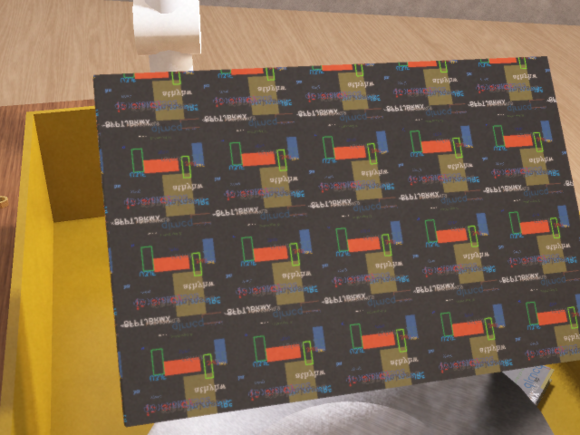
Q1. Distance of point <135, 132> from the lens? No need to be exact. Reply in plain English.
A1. Depth: 44 cm.

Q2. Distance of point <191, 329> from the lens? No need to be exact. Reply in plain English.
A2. Depth: 43 cm.

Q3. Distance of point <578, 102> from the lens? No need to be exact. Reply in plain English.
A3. Depth: 270 cm.

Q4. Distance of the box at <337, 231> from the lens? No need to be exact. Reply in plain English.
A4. Depth: 46 cm.

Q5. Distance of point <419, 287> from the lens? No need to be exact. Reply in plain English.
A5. Depth: 46 cm.

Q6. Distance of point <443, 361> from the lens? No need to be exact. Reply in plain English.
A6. Depth: 46 cm.

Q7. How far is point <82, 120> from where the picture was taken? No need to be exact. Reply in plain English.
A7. The camera is 73 cm from point <82, 120>.

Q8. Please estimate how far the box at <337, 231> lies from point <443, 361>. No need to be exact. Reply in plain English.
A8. Close to 10 cm.

